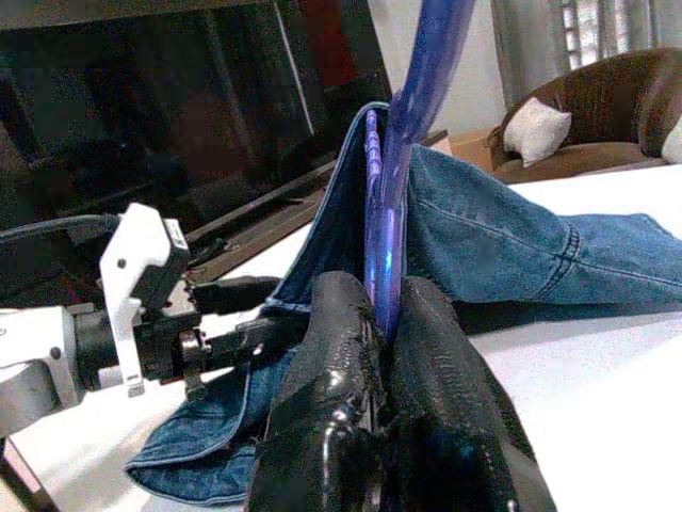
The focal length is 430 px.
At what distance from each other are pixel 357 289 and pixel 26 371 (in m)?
0.214

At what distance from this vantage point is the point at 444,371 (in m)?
0.063

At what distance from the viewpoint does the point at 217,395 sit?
11.67 inches

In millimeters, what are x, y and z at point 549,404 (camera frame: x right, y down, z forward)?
(130, 94, 267)

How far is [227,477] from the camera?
0.262 m

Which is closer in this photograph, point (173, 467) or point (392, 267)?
point (392, 267)

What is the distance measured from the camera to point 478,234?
293 millimetres

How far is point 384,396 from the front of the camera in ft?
0.214

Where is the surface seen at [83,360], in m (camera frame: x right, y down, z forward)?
(-0.142, 0.058, 0.236)

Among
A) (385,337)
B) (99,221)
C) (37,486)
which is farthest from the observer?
(37,486)

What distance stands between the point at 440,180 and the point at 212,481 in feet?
0.788

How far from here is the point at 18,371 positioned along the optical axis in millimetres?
213

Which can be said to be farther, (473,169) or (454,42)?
(473,169)

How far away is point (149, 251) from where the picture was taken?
0.218 meters

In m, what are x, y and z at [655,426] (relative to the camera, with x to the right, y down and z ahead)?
(0.170, 0.092, 0.231)

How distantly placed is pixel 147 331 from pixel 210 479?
104 mm

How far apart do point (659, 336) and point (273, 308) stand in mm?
259

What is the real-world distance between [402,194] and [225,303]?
249 mm

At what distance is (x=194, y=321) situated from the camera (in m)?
0.255

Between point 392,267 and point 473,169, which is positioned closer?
point 392,267

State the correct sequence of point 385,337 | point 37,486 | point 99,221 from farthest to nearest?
1. point 37,486
2. point 99,221
3. point 385,337

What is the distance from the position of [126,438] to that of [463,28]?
0.427 meters

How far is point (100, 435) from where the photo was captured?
39.9 centimetres
